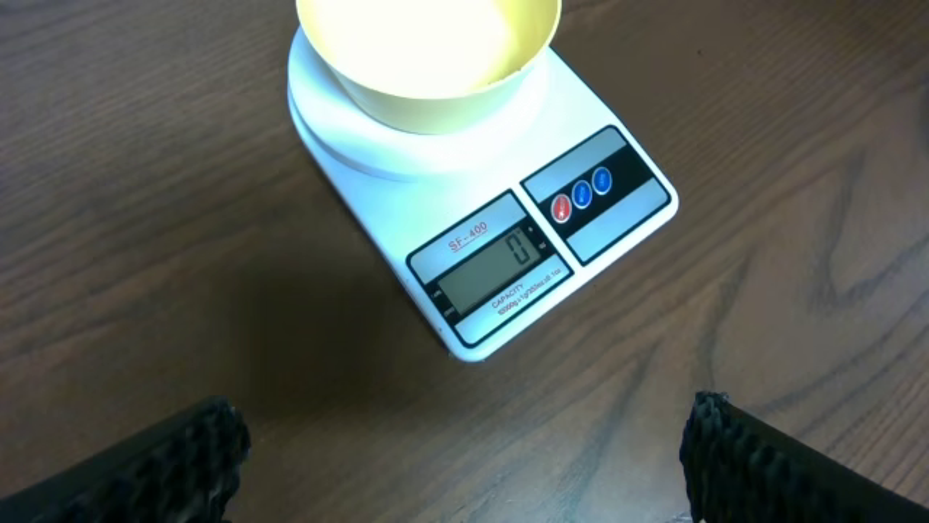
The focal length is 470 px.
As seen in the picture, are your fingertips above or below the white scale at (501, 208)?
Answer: In the picture, the fingertips are below the white scale at (501, 208).
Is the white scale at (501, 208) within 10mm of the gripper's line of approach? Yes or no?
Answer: no
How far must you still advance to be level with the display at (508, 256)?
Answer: The gripper's remaining advance to be level with the display at (508, 256) is 14.5cm.
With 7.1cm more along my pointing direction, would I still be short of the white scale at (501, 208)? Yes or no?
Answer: yes
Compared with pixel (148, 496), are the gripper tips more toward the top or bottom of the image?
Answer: The gripper tips are closer to the top edge than pixel (148, 496).
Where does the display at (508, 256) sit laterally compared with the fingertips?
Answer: Lining my fingers up with the display at (508, 256) takes a sideways move of 2.1cm right.
